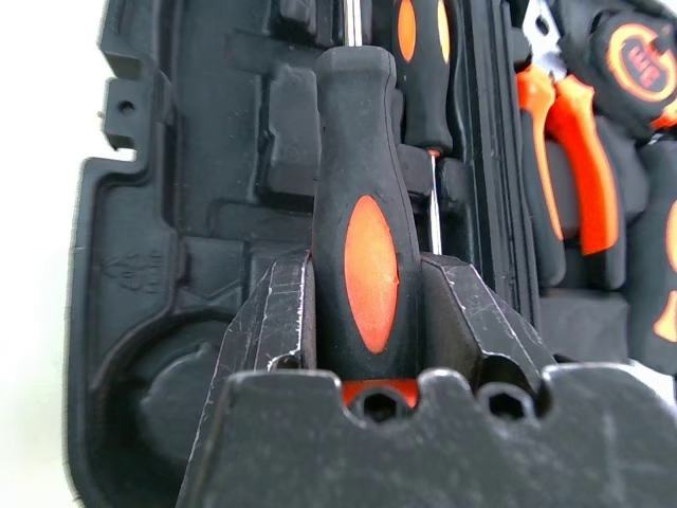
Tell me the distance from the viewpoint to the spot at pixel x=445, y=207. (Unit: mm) 165 mm
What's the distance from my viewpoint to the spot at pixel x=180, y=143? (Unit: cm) 14 cm
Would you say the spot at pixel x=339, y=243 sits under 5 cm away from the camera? No
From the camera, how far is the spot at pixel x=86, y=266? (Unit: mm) 114 mm
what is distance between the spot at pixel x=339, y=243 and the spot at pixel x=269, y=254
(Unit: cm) 6 cm
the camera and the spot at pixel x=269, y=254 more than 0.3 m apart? No
